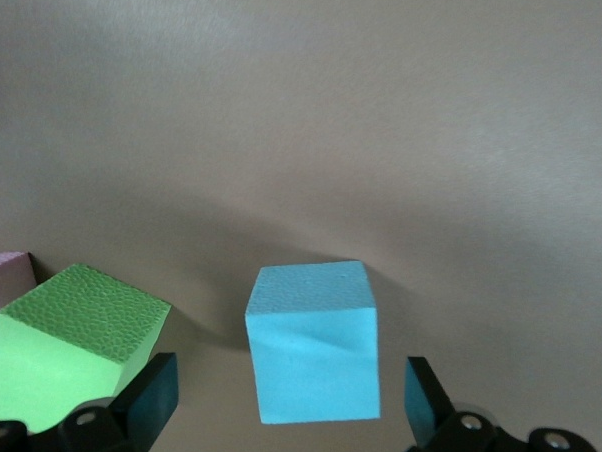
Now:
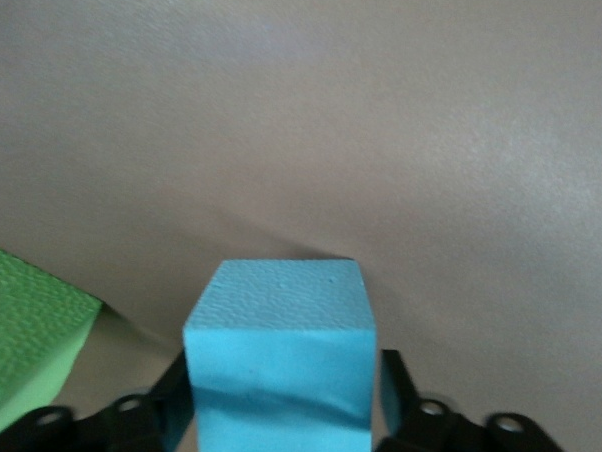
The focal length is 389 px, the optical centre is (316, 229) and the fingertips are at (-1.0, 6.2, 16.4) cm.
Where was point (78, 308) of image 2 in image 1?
[156, 310]
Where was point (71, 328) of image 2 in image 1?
[155, 324]
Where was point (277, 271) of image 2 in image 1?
[303, 273]
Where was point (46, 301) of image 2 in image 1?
[134, 305]
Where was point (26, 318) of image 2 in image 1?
[125, 318]
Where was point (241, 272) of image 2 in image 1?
[276, 275]
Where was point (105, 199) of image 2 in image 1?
[168, 220]
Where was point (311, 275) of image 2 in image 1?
[328, 274]
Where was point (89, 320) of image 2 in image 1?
[163, 318]
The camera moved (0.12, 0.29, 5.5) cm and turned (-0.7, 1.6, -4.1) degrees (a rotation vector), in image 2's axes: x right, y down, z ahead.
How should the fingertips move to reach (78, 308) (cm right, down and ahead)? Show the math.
Match in image 1: (156, 310)
Lens distortion: small
Corrected for the turn = (156, 310) rotated by (0.7, -1.6, 4.1) degrees = (138, 294)
Parallax in x = 138 - 78 = 60 px
Pixels from centre = 138 - 316 = -178 px
Depth = (focal length * move right - pixels from centre * move ahead) / parallax = (389 * 0.12 - (-178) * 5.5) / 60 = (46.68 - (-979)) / 60 = 1025.68 / 60 = 17.1 cm
Right of the camera = (x - centre x) * depth / focal length = (78 - 316) * 17.1 / 389 = -10.5 cm
Down from the camera = (y - centre y) * depth / focal length = (308 - 229) * 17.1 / 389 = 3.5 cm
Offset = (right, down, depth) - fingertips = (-10.5, 3.5, 17.1) - (-1.0, 6.2, 16.4) = (-9.5, -2.7, 0.7) cm
Between the fingers? no
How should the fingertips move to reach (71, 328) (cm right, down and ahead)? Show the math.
Match in image 1: (155, 324)
Lens distortion: small
Corrected for the turn = (155, 324) rotated by (0.7, -1.6, 4.1) degrees = (136, 308)
Parallax in x = 136 - 71 = 65 px
Pixels from centre = 136 - 316 = -180 px
Depth = (focal length * move right - pixels from centre * move ahead) / parallax = (389 * 0.12 - (-180) * 5.5) / 65 = (46.68 - (-990)) / 65 = 1036.68 / 65 = 15.9 cm
Right of the camera = (x - centre x) * depth / focal length = (71 - 316) * 15.9 / 389 = -10.0 cm
Down from the camera = (y - centre y) * depth / focal length = (328 - 229) * 15.9 / 389 = 4.0 cm
Offset = (right, down, depth) - fingertips = (-10.0, 4.0, 15.9) - (-1.0, 6.2, 16.4) = (-9.0, -2.2, -0.5) cm
Between the fingers? no
